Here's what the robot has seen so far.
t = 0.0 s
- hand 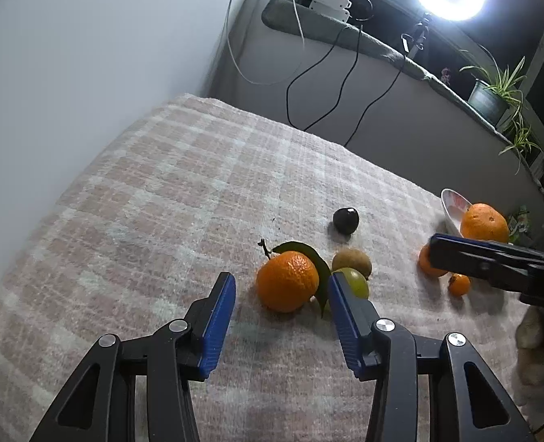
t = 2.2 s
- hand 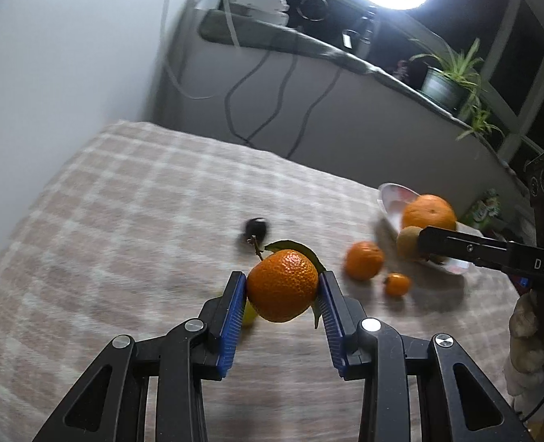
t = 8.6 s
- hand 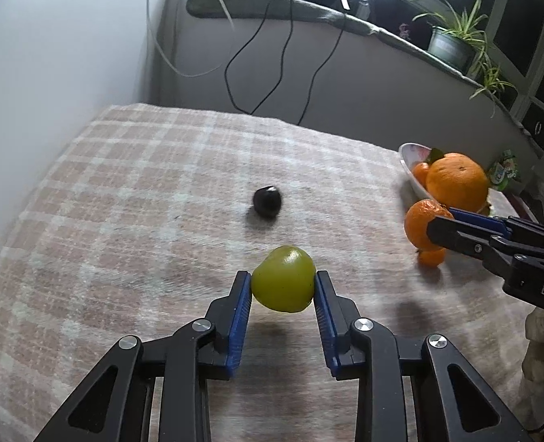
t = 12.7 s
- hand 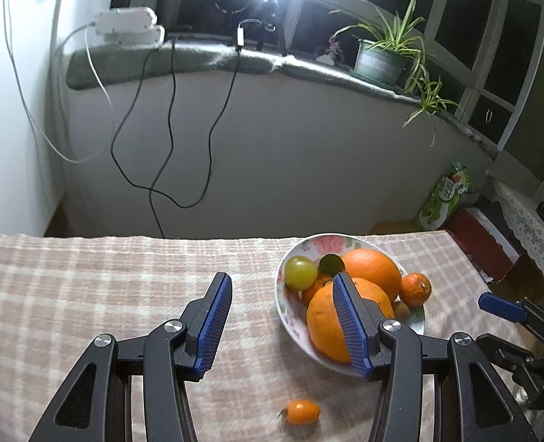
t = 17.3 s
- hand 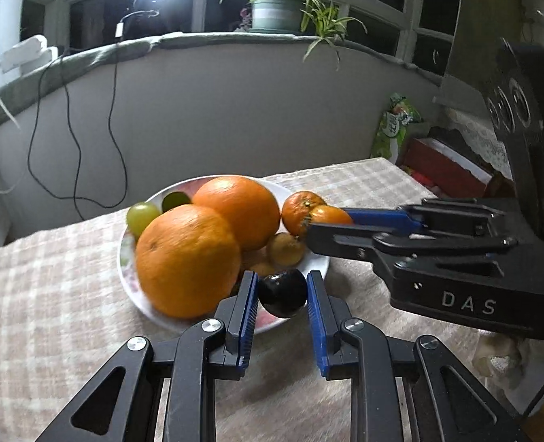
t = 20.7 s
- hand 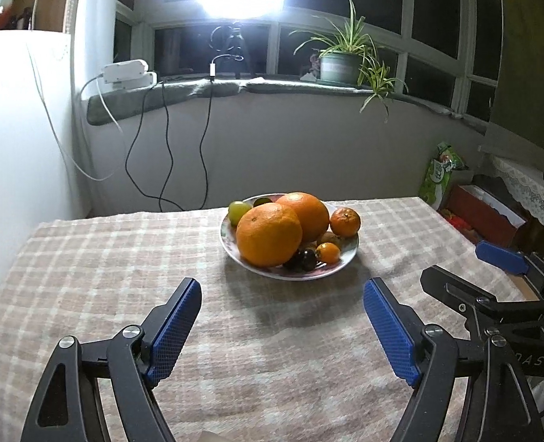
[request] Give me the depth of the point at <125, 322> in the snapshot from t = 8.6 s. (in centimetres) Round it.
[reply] 11 centimetres
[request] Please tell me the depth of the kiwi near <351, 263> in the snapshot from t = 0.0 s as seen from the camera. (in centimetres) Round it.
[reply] 17 centimetres
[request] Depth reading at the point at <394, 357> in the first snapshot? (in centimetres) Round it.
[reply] 6 centimetres
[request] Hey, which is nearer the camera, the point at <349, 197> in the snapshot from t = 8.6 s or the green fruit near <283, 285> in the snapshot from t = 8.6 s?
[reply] the green fruit near <283, 285> in the snapshot from t = 8.6 s
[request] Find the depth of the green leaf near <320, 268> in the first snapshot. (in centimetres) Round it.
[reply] 15 centimetres
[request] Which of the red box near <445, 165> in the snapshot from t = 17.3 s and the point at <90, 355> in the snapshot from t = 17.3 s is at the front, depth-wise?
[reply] the point at <90, 355> in the snapshot from t = 17.3 s
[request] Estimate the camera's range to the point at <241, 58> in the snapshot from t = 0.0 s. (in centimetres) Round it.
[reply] 49 centimetres
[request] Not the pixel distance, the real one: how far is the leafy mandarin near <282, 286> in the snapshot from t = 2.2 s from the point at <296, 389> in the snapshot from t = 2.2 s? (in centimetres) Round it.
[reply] 9 centimetres
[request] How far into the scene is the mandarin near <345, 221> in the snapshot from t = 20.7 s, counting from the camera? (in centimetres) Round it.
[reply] 29 centimetres
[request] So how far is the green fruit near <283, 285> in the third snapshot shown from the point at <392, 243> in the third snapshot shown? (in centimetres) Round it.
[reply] 14 centimetres
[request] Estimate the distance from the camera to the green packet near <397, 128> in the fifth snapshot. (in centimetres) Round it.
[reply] 72 centimetres
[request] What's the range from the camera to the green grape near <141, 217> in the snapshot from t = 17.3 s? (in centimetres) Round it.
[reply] 18 centimetres
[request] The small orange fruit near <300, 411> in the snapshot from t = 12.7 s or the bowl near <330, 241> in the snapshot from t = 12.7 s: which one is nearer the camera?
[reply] the small orange fruit
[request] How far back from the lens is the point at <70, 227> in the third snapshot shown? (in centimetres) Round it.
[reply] 14 centimetres
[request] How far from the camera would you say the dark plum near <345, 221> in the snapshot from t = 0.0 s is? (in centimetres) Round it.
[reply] 21 centimetres
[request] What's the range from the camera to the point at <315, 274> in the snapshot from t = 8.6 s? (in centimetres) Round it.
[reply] 12 centimetres
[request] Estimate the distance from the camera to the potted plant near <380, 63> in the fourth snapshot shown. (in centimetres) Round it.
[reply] 49 centimetres
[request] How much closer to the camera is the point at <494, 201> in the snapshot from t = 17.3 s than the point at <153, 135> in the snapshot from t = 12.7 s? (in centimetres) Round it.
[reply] 31 centimetres
